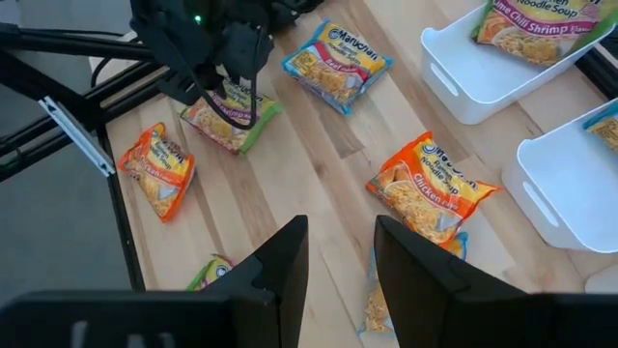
Tell me how far the end effector's fingertips are from the blue-edged Maruchan packet @ (335, 64).
Answer: About 0.430 m
